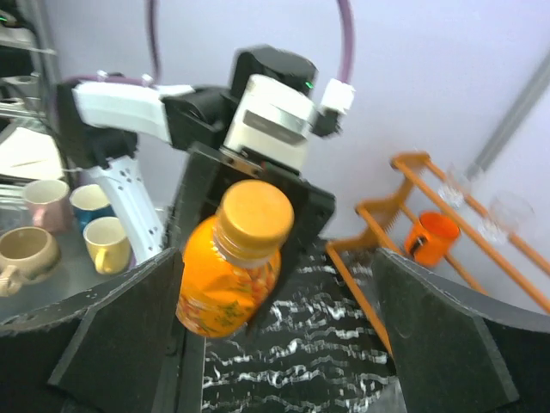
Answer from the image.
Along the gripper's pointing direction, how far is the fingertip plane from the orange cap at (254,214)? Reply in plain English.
Depth-wise, along the approach, the orange cap at (254,214) lies in front of the fingers by 0.031 meters.
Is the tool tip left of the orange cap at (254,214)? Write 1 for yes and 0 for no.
0
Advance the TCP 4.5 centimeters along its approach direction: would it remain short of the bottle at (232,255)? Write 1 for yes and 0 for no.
0
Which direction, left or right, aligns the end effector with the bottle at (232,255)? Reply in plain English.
Measured against the claw, the bottle at (232,255) lies left.
